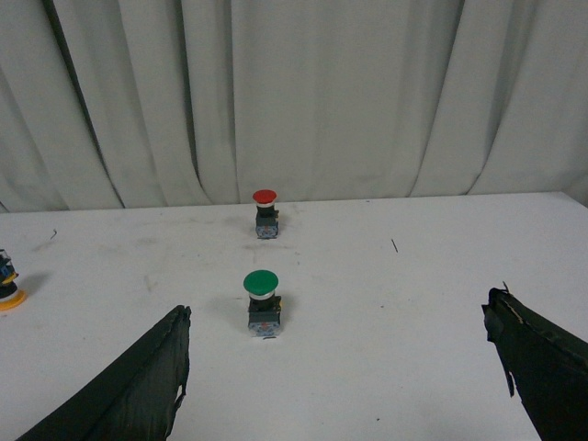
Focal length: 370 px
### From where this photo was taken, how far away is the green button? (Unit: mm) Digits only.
402

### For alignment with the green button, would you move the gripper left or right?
left

